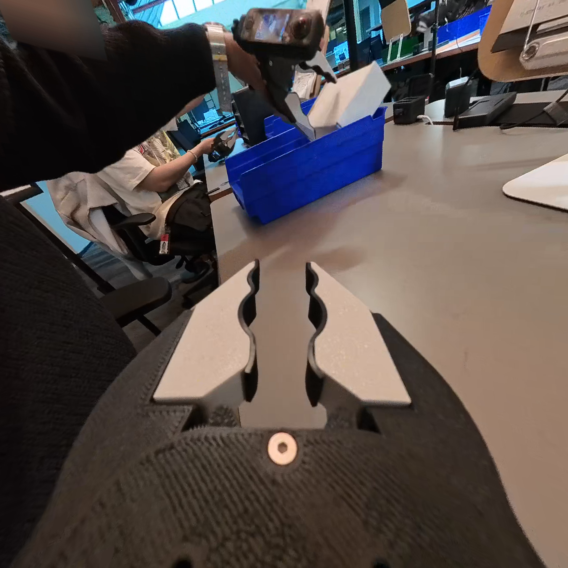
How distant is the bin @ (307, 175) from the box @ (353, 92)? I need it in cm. roughly 15.2 cm
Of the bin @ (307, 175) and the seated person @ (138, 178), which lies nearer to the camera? I'd say the bin.
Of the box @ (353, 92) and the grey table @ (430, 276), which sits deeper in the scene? The box is more distant.
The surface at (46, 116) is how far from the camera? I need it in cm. Close to 26.8 cm.
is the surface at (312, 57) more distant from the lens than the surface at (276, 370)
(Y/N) Y
